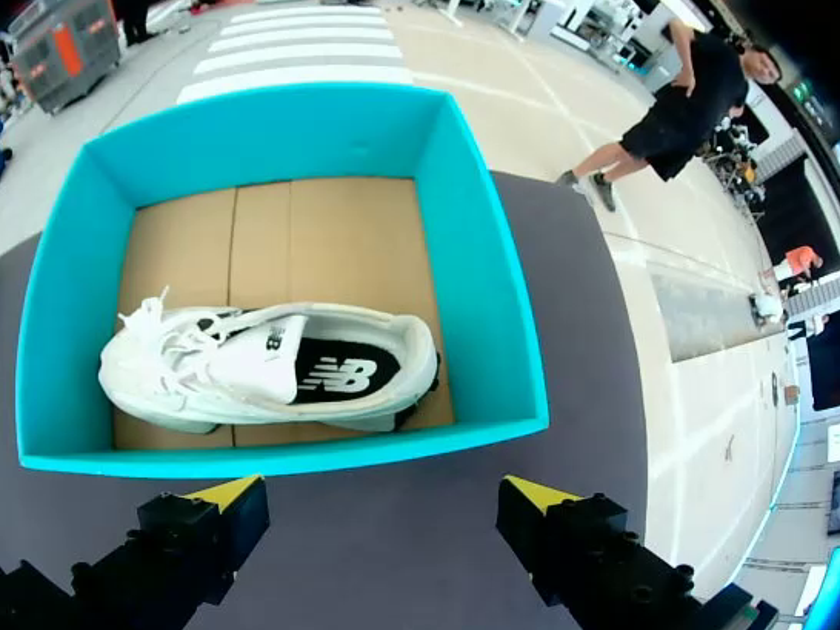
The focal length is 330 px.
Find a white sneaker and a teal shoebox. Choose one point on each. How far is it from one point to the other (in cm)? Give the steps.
White sneaker: at (194, 370), depth ≈ 18.9 cm
Teal shoebox: at (306, 131), depth ≈ 25.0 cm
Offset across the image ≈ 23.4 cm
Depth offset = 25.0 − 18.9 = 6.1 cm
Total distance = √(offset across the image² + depth offset²) = √(23.4² + 6.1²) = 24.2 cm
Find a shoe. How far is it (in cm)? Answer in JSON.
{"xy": [603, 188], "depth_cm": 147.4}
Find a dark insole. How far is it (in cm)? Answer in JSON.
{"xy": [334, 370], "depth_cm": 25.2}
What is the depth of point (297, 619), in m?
0.246
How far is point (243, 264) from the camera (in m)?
0.297
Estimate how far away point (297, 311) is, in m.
0.201
